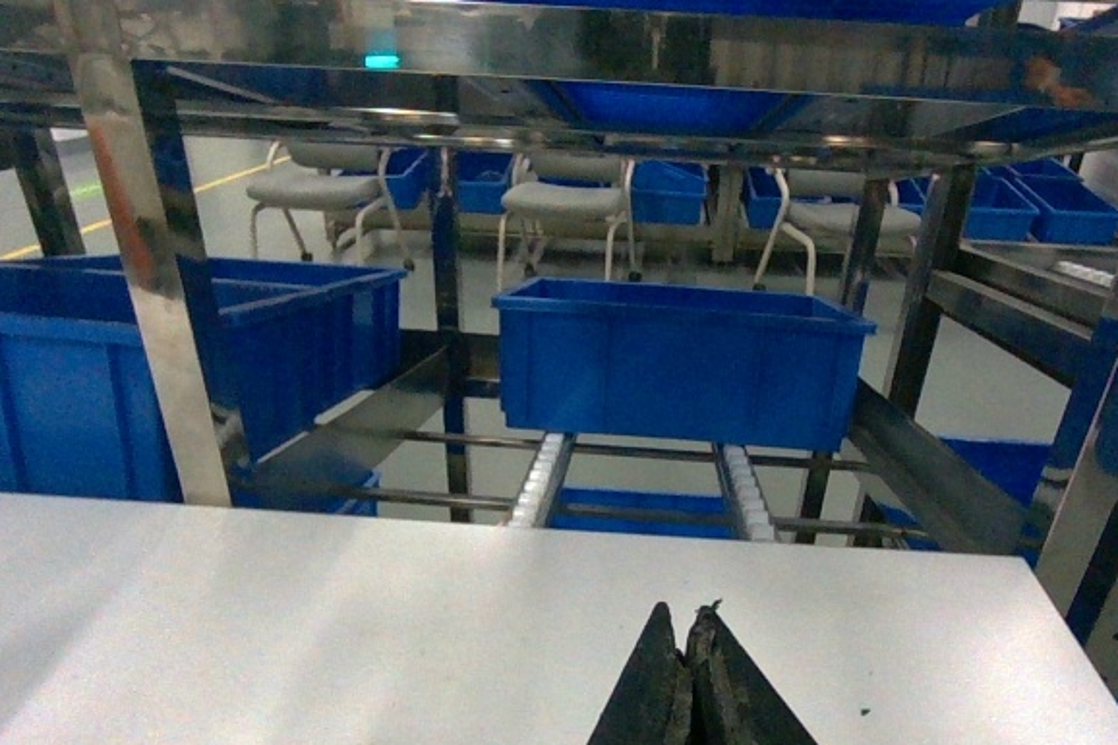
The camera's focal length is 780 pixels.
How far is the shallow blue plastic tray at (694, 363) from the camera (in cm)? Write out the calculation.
True size ≈ 44.5 cm
Edges: (502, 350), (855, 375)
Size in the image = √((855 − 502)² + (375 − 350)²) = 354 px
Distance from the camera = focal length × true size ÷ size in the image = 780 × 44.5 ÷ 354 = 98.1 cm
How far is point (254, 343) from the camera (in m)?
0.79
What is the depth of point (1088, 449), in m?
0.54
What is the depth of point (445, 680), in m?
0.45
